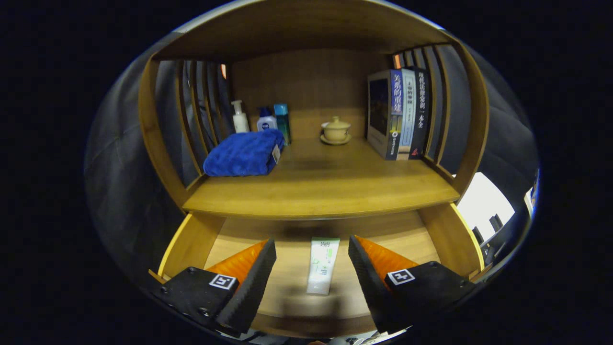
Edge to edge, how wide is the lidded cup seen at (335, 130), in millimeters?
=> 81
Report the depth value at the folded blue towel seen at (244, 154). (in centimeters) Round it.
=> 32
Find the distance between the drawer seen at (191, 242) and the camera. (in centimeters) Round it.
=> 23
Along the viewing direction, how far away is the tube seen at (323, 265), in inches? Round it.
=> 10
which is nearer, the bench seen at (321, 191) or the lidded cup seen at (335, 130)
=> bench
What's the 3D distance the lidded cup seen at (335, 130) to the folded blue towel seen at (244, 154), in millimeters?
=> 255
